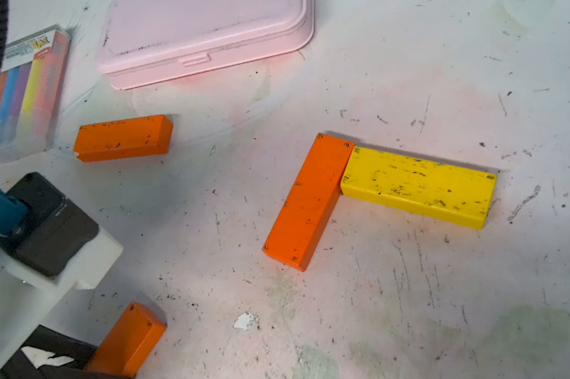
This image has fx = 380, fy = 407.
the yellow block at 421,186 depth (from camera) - 9 in
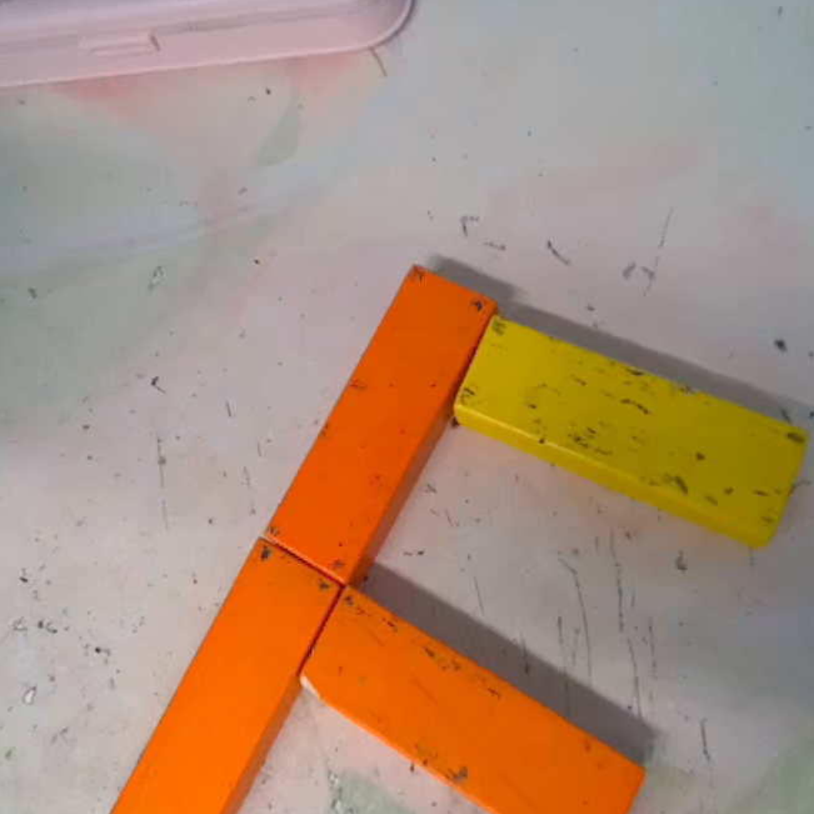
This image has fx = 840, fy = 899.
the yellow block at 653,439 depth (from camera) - 9 in
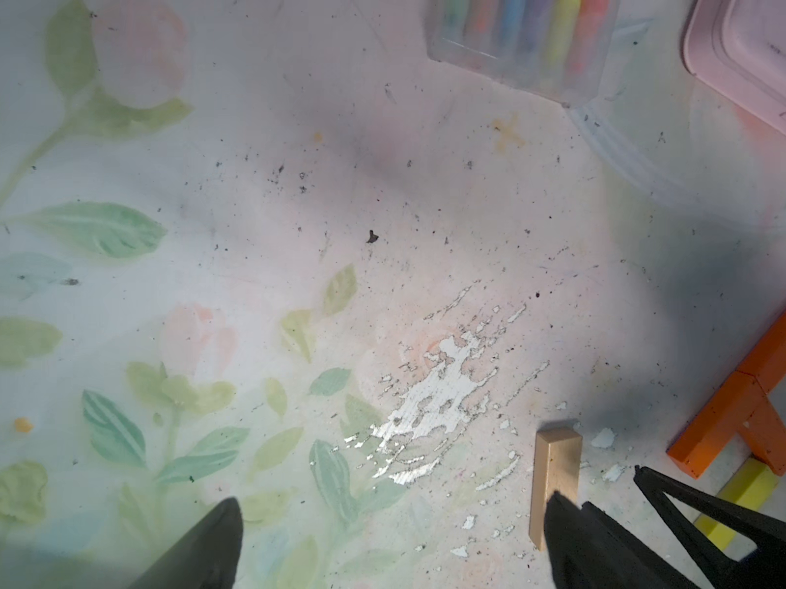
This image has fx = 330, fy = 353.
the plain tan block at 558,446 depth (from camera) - 10 in
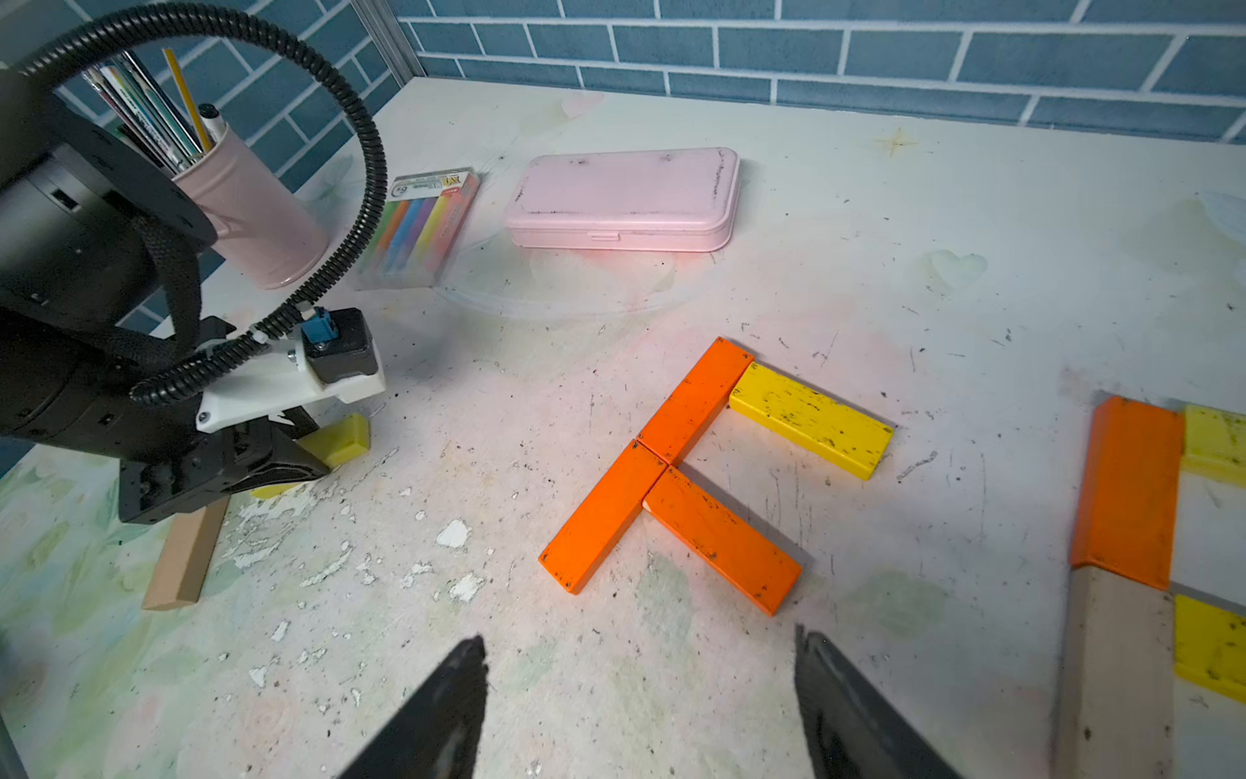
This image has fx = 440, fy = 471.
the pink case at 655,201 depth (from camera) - 14 in
